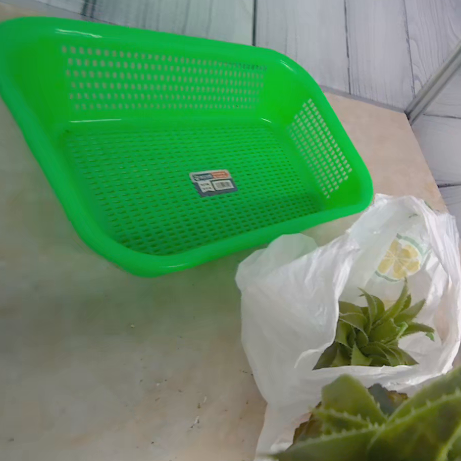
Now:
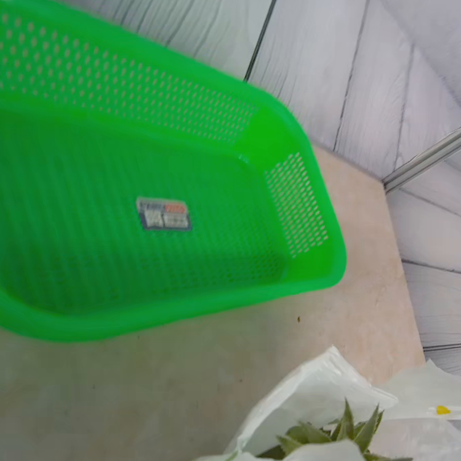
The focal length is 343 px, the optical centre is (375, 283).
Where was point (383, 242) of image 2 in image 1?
[415, 170]
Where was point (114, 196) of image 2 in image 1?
[173, 174]
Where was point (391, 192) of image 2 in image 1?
[416, 120]
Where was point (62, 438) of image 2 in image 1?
[183, 352]
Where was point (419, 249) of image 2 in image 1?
[453, 170]
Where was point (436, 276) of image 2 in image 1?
out of view
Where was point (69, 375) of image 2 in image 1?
[176, 309]
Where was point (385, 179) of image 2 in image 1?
[407, 109]
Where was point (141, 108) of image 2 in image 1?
[174, 96]
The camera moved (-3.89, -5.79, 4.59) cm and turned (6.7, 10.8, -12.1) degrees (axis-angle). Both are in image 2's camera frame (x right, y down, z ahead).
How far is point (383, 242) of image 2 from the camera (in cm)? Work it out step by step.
In image 1: (415, 170)
Lens distortion: small, but non-square pixels can throw off triangulation
Estimated depth ≈ 79.4 cm
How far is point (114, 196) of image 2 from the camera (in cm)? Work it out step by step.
In image 1: (173, 174)
Lens distortion: small, but non-square pixels can throw off triangulation
Estimated depth ≈ 35.3 cm
